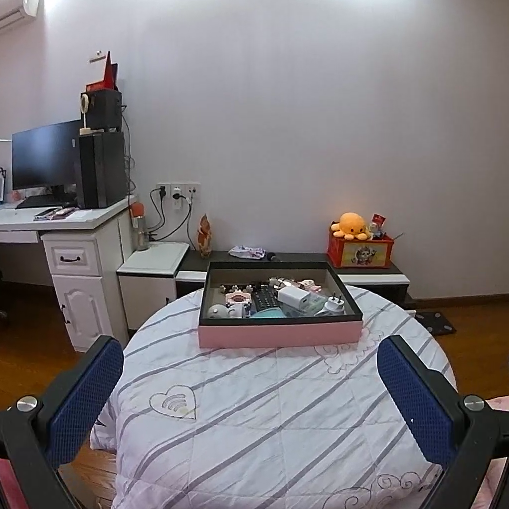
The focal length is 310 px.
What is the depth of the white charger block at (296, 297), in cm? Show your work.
True span ~ 5.9 cm
Endpoints: (278, 291), (308, 302)
Span in the image = sqrt((308 - 278)**2 + (302 - 291)**2) = 32 px
Depth = focal length * true span / span in the image = 310 * 5.9 / 32 = 57.2 cm
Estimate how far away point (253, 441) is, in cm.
32.4
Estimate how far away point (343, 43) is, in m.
1.374
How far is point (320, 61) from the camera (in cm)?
141.9
